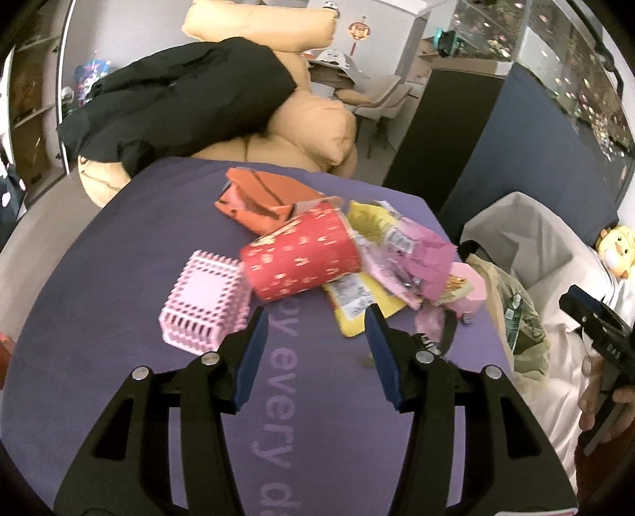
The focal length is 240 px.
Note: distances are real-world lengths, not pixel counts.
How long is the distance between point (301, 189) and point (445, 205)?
0.377 m

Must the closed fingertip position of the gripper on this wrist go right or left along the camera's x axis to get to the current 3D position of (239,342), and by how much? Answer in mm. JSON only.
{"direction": "left", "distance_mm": 29}

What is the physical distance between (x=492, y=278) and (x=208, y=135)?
1.899ft

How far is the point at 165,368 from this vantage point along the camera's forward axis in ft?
0.467

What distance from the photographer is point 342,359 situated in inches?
7.17

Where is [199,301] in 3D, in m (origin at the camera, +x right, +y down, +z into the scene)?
(-0.081, 0.033, 0.157)

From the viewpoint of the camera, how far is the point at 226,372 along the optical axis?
0.071m

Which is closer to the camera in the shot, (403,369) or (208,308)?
(403,369)

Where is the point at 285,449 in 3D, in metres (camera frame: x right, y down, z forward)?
(-0.019, 0.129, 0.122)

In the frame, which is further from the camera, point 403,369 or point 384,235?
point 384,235

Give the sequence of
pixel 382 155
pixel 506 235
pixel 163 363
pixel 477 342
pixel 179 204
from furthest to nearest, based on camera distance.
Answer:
1. pixel 382 155
2. pixel 506 235
3. pixel 179 204
4. pixel 477 342
5. pixel 163 363

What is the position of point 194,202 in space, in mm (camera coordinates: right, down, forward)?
(-159, -68, 291)

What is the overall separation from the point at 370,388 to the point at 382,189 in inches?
13.88

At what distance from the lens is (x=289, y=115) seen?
54.0cm

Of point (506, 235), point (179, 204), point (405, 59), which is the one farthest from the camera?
point (405, 59)

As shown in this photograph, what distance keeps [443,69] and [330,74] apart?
6.668ft

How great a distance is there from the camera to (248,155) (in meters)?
0.515

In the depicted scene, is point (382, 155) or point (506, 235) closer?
point (506, 235)

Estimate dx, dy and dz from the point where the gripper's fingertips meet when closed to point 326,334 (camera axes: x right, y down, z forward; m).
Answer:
(0.010, 0.033, 0.067)

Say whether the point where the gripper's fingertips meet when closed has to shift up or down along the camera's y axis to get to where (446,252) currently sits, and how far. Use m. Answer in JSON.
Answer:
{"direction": "up", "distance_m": 0.037}

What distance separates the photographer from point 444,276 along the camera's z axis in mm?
199

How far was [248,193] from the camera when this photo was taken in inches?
9.93

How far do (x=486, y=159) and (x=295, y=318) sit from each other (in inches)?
20.19

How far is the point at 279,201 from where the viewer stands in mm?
260

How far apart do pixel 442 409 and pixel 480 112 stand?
583 mm

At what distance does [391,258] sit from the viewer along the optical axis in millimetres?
221

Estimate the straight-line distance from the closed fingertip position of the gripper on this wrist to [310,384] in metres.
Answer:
0.069
